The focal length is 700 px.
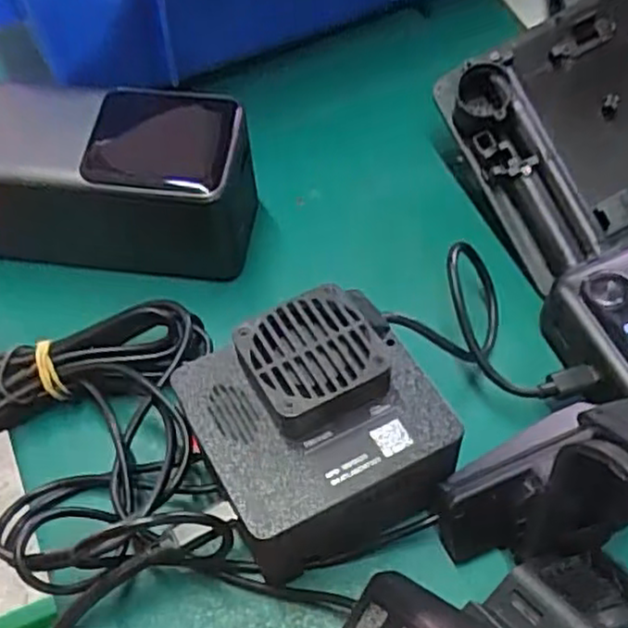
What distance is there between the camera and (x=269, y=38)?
1.266ft

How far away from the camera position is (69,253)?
1.041 ft

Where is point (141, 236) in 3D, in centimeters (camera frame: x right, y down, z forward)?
(-6.9, -2.7, 30.0)

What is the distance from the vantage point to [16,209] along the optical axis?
30.1cm

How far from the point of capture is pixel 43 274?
0.335 metres

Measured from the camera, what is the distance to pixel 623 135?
32.3 centimetres

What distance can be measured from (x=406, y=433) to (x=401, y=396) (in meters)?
0.014

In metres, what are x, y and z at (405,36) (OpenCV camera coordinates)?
(0.048, -0.136, 0.417)

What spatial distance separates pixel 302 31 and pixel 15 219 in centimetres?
17.3

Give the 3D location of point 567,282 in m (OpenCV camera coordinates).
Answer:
(0.098, -0.008, 0.282)

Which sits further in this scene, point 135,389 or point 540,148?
point 540,148

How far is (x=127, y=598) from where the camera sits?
0.240 m

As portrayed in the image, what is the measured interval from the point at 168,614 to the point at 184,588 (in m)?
0.011

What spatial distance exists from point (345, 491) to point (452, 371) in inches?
3.85

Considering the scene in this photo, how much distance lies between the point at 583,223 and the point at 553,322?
0.143 feet

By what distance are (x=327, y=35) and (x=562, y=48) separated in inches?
4.79

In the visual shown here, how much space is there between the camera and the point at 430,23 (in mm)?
422

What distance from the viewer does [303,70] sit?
1.285ft

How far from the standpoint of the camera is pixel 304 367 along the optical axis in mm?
223
